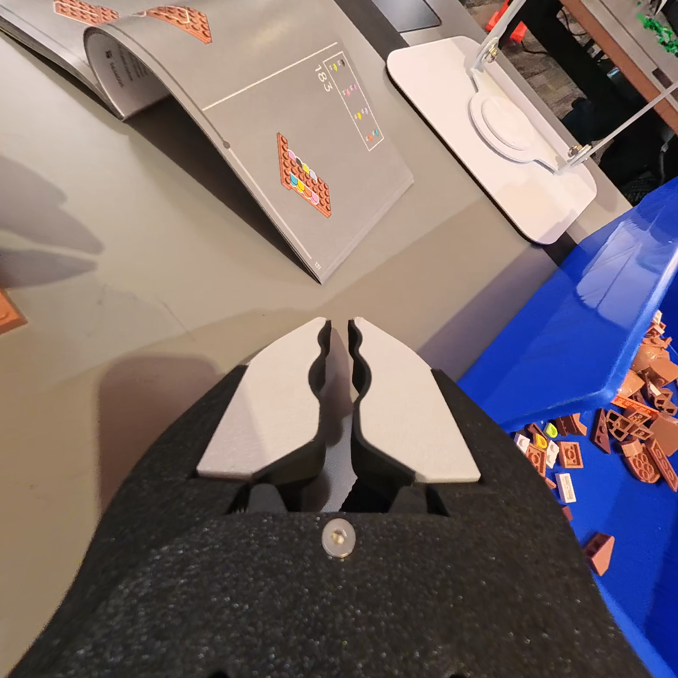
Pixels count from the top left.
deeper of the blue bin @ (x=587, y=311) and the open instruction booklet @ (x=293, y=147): The open instruction booklet
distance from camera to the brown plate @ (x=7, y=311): 0.114 m
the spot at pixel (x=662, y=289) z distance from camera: 0.097 m
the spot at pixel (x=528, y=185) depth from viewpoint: 0.268 m
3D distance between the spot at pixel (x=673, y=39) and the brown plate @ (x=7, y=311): 2.137 m
